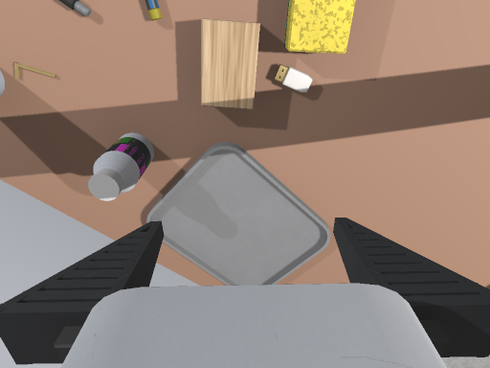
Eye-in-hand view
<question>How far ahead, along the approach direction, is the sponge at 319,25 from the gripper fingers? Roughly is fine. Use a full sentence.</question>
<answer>The axial distance from the jaws to the sponge at 319,25 is 22 cm.</answer>
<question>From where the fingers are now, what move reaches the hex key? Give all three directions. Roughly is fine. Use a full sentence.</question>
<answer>Getting the fingertips onto the hex key requires moving 23 cm left, 3 cm up and 25 cm forward.</answer>
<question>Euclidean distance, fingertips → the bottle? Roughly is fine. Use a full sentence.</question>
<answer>The gap from the gripper tips to the bottle is around 23 cm.</answer>
